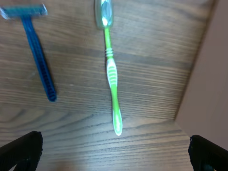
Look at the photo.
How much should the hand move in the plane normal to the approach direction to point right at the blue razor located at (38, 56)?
left: 0.091 m and up: 0.023 m
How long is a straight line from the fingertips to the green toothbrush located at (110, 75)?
0.114 m
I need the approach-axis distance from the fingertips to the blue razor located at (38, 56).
0.110 m
